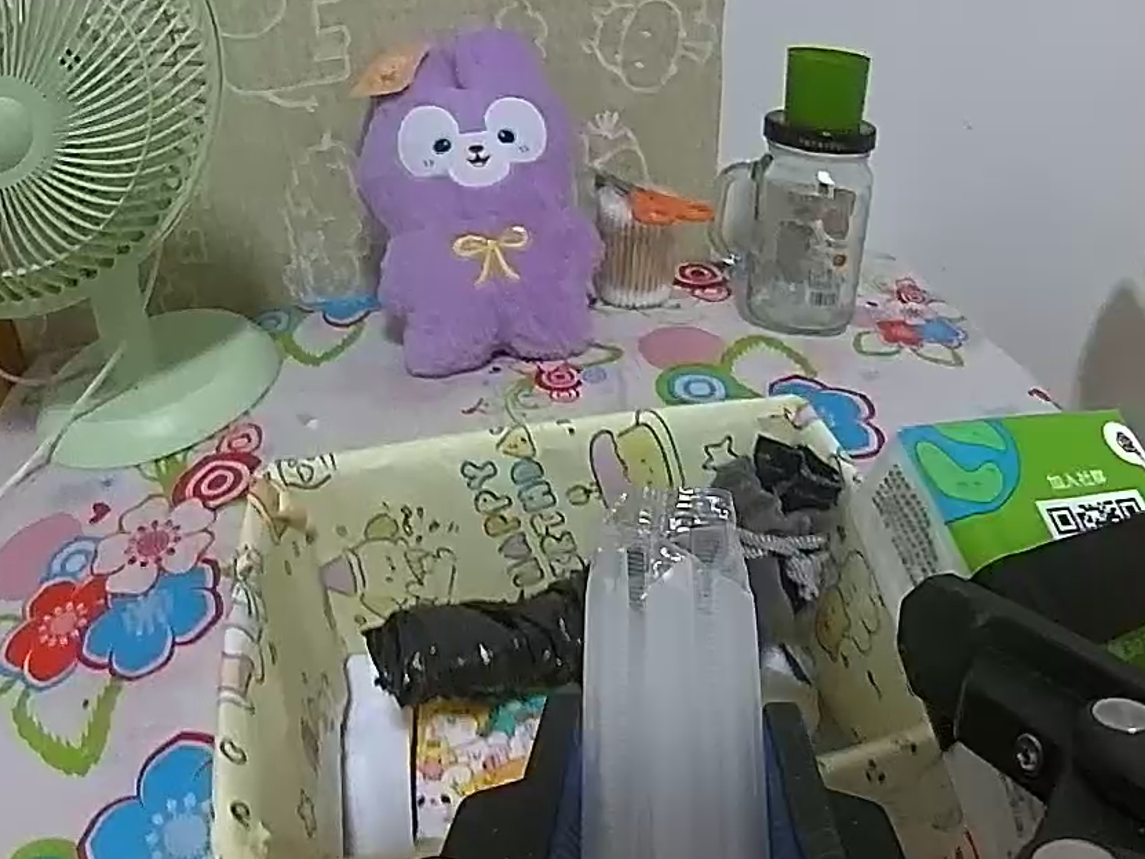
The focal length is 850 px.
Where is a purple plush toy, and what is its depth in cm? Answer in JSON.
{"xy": [482, 215], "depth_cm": 46.5}
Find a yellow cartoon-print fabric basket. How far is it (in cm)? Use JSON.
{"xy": [434, 491], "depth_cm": 27.5}
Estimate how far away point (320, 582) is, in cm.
28.1
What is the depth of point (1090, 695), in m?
0.088
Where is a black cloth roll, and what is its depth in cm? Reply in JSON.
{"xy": [476, 650], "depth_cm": 24.4}
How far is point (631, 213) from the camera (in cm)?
51.2
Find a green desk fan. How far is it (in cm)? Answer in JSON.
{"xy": [7, 133], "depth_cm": 25.8}
